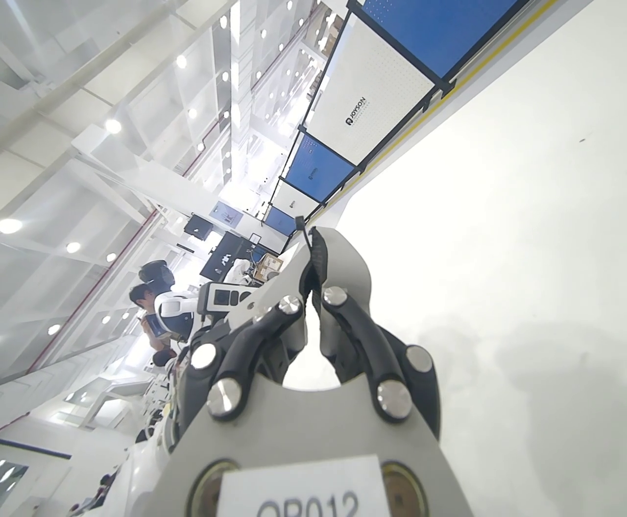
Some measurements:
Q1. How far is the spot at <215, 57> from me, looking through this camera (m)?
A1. Roughly 5.364 m from the viewpoint.

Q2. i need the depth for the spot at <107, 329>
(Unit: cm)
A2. Roughly 545.4 cm.

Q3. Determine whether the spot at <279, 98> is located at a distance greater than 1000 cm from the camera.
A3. No

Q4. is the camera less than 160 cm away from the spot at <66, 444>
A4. No

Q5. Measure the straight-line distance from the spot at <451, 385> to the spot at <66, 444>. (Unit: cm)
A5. They're about 670.5 cm apart.

